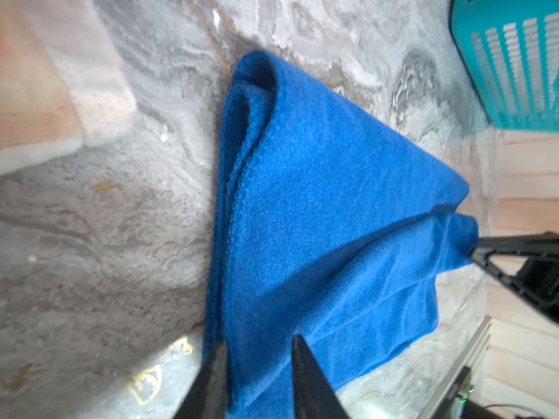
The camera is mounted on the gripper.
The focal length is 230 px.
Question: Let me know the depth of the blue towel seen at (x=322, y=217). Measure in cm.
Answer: 14.2 cm

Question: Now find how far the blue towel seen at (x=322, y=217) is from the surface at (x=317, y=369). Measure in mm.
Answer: 81 mm

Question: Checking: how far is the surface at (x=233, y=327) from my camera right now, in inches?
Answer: 4.1 in

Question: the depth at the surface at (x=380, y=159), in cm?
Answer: 17.5 cm

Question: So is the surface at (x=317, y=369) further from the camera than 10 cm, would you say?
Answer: No

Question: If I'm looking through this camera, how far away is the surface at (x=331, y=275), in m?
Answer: 0.150 m

